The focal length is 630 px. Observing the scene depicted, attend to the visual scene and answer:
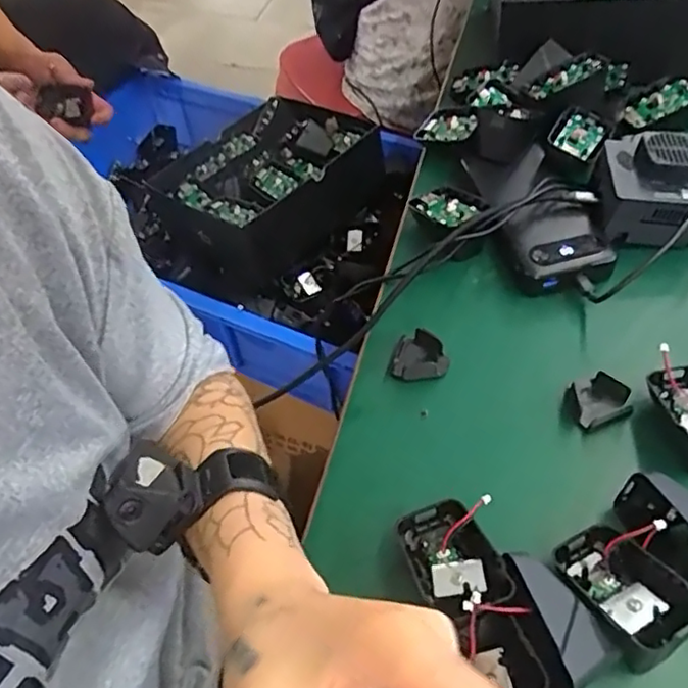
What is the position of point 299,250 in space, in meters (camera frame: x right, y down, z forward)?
(-0.057, -0.120, 0.805)

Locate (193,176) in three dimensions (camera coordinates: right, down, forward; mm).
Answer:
(-190, -211, 788)

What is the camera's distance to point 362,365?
444 mm

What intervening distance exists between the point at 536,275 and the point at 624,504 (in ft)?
0.577

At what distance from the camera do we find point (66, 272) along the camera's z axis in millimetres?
270

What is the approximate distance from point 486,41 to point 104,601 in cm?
71.5

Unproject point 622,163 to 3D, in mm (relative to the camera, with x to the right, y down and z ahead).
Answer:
(215, -139, 484)

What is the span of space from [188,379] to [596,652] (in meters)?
0.258

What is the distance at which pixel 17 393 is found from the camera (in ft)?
0.807

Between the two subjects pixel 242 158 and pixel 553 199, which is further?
pixel 242 158

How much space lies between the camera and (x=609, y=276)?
0.475 meters

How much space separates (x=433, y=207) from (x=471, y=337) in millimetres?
124

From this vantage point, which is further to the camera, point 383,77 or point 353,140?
point 383,77

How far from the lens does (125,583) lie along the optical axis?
1.227 feet

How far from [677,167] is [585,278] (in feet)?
0.357

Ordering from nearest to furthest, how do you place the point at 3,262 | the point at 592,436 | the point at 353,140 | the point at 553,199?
the point at 3,262, the point at 592,436, the point at 553,199, the point at 353,140

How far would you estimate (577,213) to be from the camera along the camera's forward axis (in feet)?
1.607

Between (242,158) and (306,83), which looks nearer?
(242,158)

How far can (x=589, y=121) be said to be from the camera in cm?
53.8

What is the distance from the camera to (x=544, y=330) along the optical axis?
1.504ft

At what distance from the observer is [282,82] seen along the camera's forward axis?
1190 millimetres

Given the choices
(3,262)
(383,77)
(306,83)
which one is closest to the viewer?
(3,262)

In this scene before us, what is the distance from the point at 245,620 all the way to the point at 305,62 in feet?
3.623
